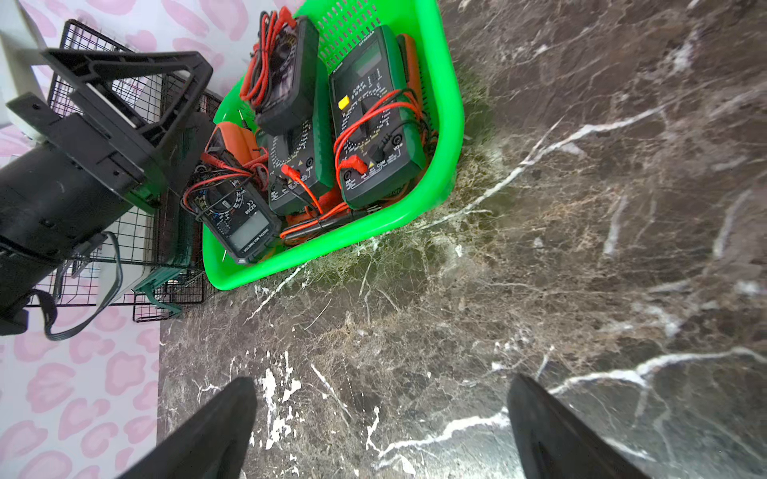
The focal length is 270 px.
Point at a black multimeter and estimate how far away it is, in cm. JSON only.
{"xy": [230, 205], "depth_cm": 28.9}
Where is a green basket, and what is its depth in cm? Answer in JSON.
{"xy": [344, 20], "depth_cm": 30.6}
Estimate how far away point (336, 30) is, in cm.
31.3
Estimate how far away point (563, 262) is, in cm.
21.6
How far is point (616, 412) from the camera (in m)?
0.187
